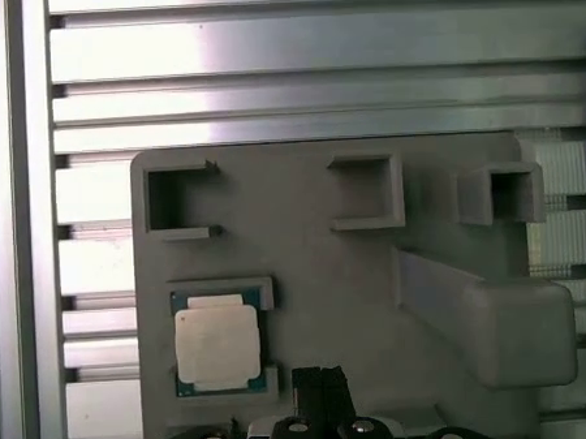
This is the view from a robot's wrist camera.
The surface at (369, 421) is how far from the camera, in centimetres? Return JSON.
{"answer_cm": 12.1}
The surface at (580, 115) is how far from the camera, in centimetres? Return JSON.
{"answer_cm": 29.5}
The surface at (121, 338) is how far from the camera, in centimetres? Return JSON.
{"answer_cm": 29.1}
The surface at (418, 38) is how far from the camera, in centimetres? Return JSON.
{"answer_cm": 29.1}
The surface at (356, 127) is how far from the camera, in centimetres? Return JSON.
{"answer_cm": 29.1}
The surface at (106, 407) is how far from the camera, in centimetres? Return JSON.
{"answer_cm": 29.1}
